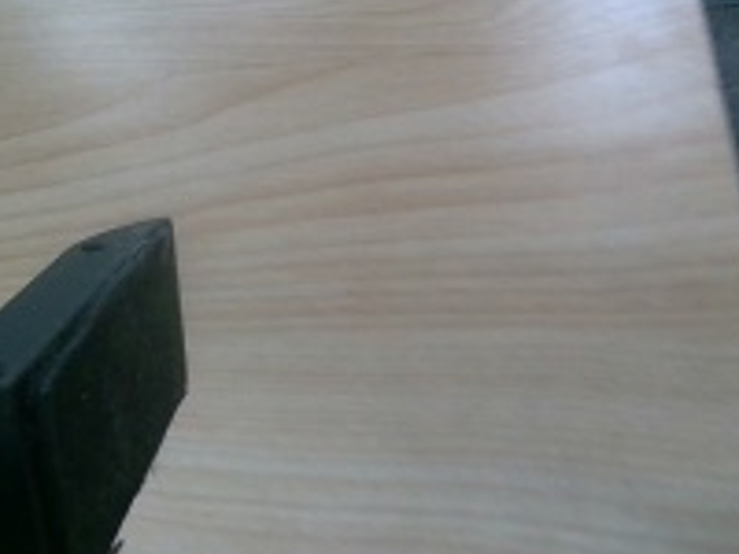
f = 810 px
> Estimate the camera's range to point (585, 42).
20 cm
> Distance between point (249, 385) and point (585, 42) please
12 cm
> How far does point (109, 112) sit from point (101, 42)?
4 cm
